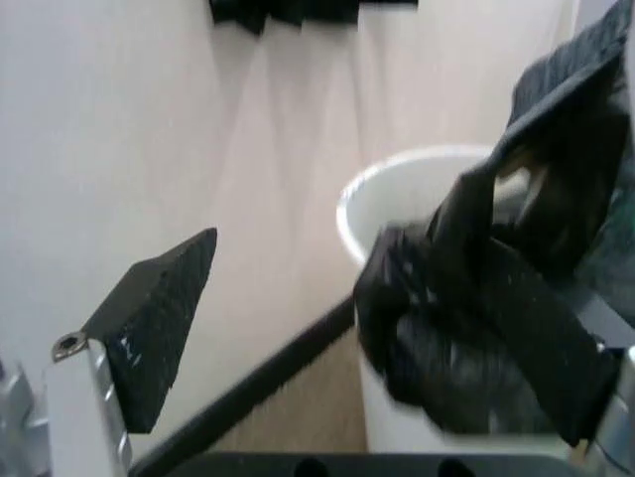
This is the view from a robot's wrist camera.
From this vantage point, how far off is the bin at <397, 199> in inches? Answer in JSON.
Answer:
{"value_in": 16.2}
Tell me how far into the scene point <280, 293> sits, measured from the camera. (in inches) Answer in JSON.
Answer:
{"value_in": 19.4}
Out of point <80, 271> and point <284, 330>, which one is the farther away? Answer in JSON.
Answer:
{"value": "point <284, 330>"}
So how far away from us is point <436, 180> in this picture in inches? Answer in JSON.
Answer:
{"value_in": 16.4}
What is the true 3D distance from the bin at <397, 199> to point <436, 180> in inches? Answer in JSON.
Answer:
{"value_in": 2.2}
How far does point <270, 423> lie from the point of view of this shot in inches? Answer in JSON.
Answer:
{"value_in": 19.2}
